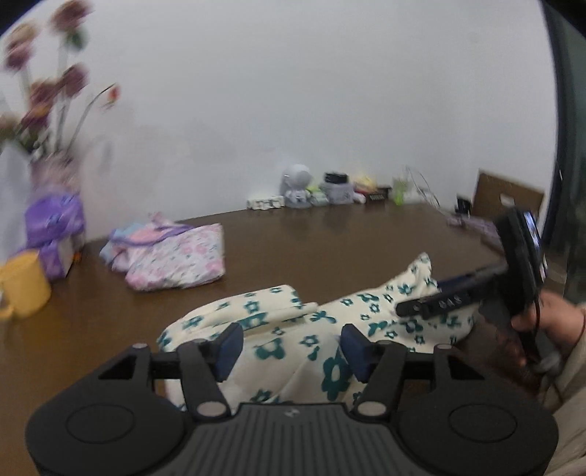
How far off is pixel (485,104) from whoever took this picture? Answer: about 109.6 cm
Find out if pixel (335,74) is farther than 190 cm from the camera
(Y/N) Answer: N
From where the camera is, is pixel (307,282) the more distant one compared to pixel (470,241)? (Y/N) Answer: N
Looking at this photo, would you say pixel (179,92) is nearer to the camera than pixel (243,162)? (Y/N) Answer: Y
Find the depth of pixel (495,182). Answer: about 104.3 cm
